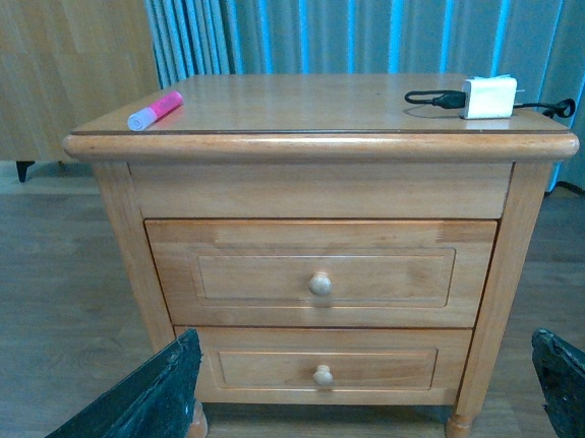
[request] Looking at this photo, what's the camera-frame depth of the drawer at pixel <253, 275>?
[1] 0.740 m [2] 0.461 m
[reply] 2
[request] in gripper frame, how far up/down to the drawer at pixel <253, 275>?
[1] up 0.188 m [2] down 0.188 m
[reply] 2
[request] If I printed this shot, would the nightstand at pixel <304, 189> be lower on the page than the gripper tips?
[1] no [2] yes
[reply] 1
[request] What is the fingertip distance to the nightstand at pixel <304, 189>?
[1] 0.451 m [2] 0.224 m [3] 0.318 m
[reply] 3
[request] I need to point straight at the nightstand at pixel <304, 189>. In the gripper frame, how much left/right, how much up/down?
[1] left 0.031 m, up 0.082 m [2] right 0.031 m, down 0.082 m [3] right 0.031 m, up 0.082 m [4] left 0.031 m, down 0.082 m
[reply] 4
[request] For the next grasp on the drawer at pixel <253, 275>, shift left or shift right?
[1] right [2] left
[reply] 2
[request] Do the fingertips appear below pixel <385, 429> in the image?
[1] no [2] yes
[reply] 1
